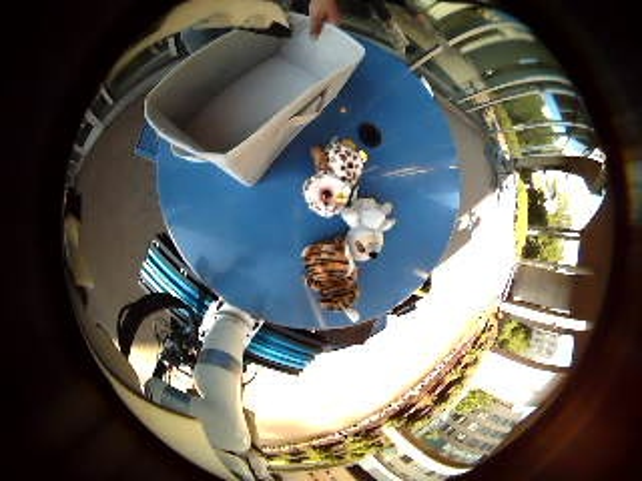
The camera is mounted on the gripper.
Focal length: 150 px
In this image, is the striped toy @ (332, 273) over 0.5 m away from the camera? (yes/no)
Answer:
no
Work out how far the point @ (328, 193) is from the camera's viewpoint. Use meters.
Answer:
0.278
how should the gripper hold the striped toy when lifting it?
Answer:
gently, around the middle of its body
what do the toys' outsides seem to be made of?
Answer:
soft plush fabric
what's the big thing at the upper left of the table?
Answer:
It's an open, light grey or white bin.
